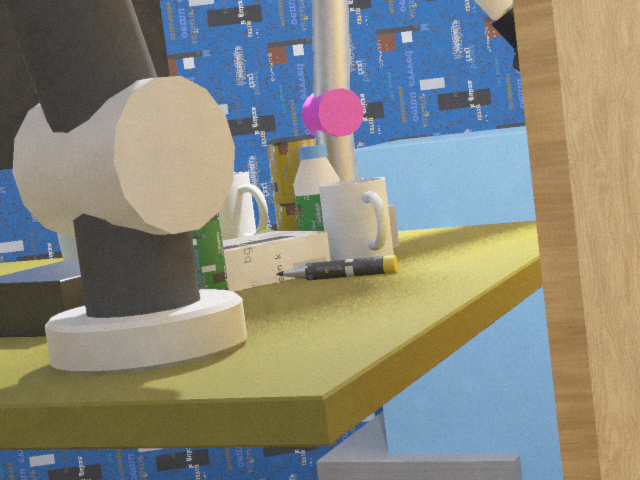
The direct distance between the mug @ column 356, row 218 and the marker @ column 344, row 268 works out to 0.3 ft.
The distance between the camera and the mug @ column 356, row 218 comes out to 4.3 ft.
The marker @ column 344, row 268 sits 4.1 ft from the camera.
